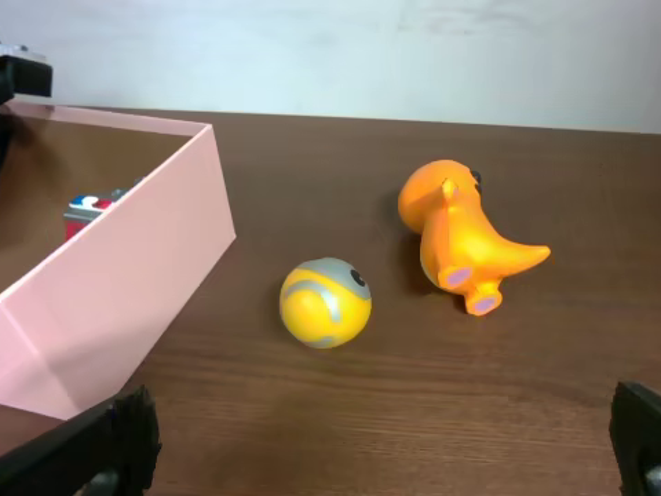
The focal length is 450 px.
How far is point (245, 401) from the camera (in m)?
0.265
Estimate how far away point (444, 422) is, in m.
0.257
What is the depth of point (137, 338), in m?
0.281
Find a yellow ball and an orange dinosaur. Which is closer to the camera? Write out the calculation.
Yellow ball: pixel (325, 303), depth ≈ 27.7 cm
Orange dinosaur: pixel (468, 256), depth ≈ 30.6 cm
Comparison: 27.7 < 30.6
Answer: yellow ball
